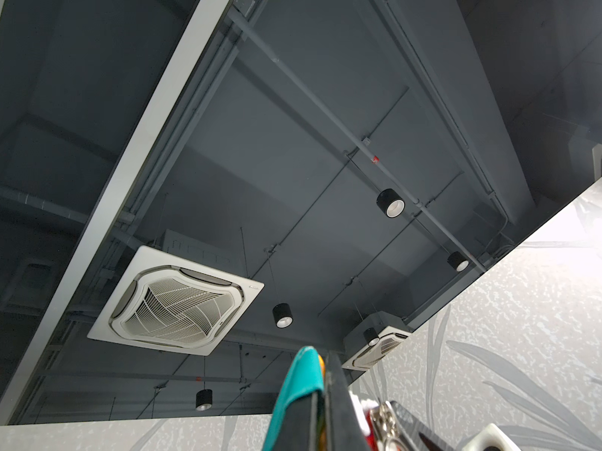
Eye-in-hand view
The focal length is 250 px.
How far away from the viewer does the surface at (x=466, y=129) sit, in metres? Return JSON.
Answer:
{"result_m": 2.23}
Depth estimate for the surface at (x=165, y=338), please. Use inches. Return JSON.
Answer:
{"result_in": 85}
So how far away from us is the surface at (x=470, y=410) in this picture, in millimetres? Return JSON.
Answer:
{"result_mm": 562}
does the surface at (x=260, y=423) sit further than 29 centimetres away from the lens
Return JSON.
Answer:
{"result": true}
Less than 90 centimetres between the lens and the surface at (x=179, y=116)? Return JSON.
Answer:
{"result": false}
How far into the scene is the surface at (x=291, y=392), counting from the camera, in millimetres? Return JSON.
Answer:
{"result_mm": 75}
